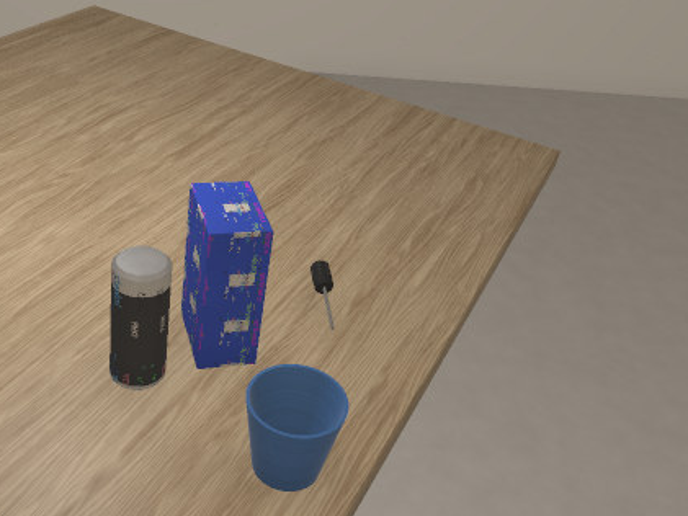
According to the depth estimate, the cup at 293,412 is 30 inches from the camera.
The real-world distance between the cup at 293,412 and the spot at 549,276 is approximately 64 inches.
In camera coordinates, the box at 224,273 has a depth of 30 inches.
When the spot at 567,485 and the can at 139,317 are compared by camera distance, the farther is the spot at 567,485.
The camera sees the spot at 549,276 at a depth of 89 inches.
